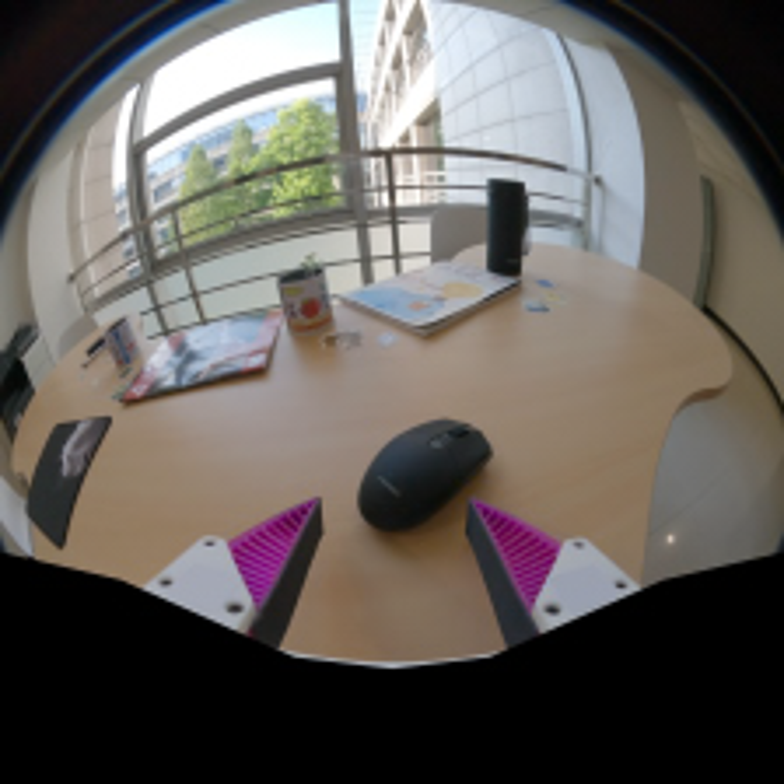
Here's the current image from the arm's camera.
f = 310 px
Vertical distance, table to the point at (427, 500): 2.2 centimeters
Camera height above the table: 19.9 centimeters
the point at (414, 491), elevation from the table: 2.8 centimeters
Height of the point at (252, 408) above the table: 0.0 centimeters
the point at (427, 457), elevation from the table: 3.5 centimeters
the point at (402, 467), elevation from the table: 3.5 centimeters
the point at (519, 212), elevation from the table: 13.9 centimeters
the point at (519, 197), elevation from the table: 17.3 centimeters
